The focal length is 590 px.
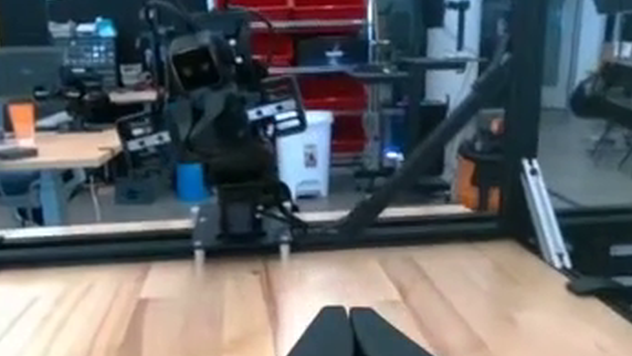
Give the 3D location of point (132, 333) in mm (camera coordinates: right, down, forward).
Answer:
(-174, 147, 544)

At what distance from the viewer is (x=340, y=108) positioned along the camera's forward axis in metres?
4.376

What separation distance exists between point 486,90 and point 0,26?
15.503 feet

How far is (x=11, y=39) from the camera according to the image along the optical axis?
4.558 meters

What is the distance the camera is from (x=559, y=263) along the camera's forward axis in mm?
692

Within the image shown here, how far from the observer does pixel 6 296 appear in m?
0.631

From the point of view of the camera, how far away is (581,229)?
79.5 centimetres

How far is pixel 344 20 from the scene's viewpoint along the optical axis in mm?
4390

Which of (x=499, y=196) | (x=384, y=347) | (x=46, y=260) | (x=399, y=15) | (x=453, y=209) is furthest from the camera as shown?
(x=399, y=15)

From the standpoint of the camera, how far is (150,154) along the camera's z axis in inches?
23.37

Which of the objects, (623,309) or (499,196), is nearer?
(623,309)

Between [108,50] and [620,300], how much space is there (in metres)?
4.350

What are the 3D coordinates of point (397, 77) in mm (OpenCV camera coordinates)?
(527, -647, 3978)

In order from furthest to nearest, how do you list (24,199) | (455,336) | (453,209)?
(24,199) > (453,209) > (455,336)

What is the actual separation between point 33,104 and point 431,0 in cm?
299.5

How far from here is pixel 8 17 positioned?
4.548m

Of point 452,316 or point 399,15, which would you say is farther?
point 399,15

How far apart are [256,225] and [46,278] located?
260 millimetres

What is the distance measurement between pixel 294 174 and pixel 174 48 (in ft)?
11.154

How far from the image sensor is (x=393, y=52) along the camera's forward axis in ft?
14.494

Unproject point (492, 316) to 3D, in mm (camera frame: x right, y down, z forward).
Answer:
(169, 134, 565)

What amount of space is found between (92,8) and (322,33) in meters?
1.795
